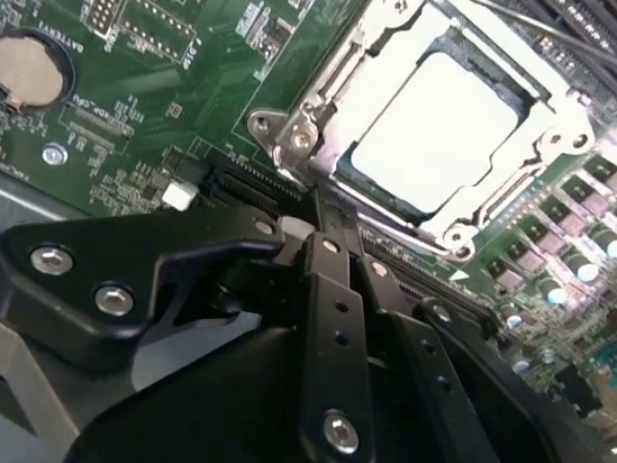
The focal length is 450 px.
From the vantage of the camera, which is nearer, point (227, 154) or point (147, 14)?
point (147, 14)

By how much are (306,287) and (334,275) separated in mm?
14

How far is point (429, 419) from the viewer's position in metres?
0.08

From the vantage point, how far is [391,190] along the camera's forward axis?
0.15m

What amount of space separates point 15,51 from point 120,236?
0.08m

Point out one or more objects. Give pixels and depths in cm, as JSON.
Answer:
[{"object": "motherboard", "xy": [137, 72], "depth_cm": 13.6}, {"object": "cpu", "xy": [436, 135], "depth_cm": 14.6}, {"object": "socket", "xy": [308, 128], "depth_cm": 14.2}]

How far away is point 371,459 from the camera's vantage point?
63mm

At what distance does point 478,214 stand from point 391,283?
0.06 metres

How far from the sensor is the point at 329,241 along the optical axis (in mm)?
129

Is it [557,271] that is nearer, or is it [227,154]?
[227,154]

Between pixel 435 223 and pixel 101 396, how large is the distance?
130 millimetres

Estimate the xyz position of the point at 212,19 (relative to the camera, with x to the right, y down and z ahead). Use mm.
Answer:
(-28, -62, 130)

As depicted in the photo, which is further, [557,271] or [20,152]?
[557,271]

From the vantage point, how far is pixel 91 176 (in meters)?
0.15

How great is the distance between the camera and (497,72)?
14.3 cm

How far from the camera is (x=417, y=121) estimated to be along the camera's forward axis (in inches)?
5.61

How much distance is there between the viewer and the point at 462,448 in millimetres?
71

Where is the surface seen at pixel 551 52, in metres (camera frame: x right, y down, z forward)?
(0.076, -0.056, 0.141)
